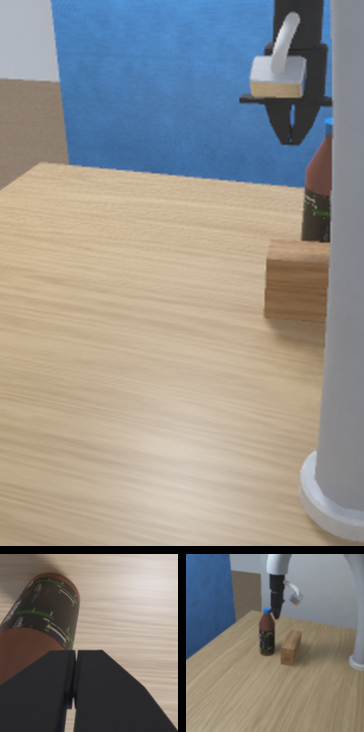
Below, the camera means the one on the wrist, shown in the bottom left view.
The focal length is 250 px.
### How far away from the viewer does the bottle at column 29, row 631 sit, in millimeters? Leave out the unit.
171

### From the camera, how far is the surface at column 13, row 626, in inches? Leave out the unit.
6.9

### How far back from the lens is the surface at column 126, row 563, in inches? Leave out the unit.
10.4

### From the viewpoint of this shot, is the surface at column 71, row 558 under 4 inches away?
No

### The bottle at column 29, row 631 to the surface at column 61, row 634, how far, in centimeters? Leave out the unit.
2.8

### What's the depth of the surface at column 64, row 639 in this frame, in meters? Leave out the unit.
0.191

